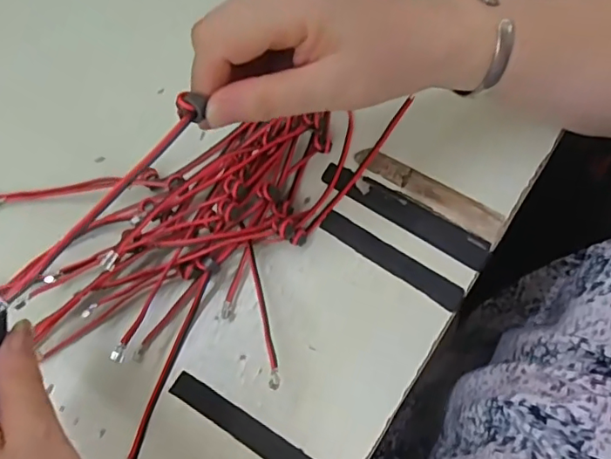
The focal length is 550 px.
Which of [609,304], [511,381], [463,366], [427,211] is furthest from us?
[463,366]

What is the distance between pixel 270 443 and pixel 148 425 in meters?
0.072

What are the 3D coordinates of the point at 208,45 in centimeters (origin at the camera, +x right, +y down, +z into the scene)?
(-4.3, -8.1, 24.1)

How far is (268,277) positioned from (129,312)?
0.293 feet

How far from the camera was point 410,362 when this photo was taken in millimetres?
319

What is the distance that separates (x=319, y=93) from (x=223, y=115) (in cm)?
4.6

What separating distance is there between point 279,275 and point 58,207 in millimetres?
155

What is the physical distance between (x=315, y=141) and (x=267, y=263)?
0.275 ft

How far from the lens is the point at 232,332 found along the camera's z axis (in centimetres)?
33.1

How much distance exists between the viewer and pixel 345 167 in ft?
1.183

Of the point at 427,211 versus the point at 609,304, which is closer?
the point at 609,304

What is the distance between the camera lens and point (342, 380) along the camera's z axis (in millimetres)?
320

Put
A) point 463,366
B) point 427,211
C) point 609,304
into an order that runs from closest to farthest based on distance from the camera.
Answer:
point 609,304 → point 427,211 → point 463,366

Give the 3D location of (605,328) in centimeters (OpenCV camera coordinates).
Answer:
(14.5, 4.8, 26.5)

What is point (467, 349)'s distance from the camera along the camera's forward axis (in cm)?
50.1

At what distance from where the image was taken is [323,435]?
312mm

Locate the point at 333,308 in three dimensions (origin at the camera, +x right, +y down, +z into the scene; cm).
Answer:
(1.7, 4.8, 33.1)

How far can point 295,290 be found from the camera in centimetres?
33.7

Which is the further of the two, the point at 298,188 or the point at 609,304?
the point at 298,188

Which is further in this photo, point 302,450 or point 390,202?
point 390,202

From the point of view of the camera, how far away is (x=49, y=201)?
361 mm

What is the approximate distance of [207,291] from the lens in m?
0.344

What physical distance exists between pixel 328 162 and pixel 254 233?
0.072 m
